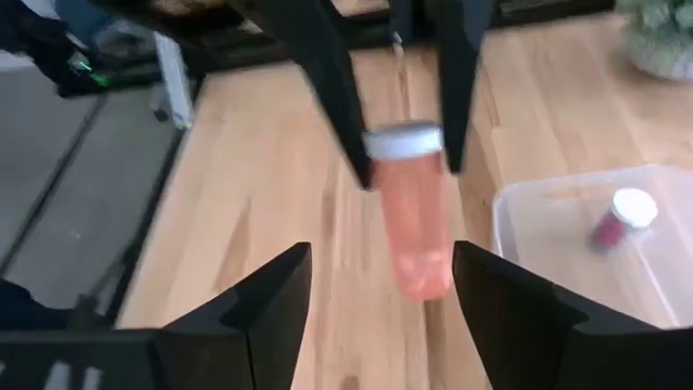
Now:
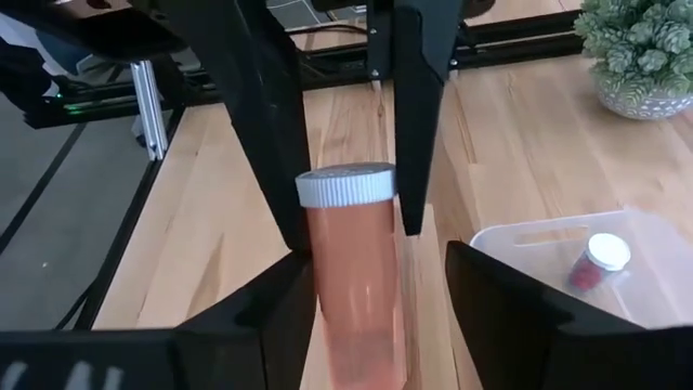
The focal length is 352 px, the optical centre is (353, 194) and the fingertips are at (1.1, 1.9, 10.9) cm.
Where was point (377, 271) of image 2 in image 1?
[428, 203]
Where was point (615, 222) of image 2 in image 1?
[641, 177]
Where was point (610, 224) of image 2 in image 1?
[636, 179]
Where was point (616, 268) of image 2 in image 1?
[642, 224]
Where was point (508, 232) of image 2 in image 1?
[531, 189]
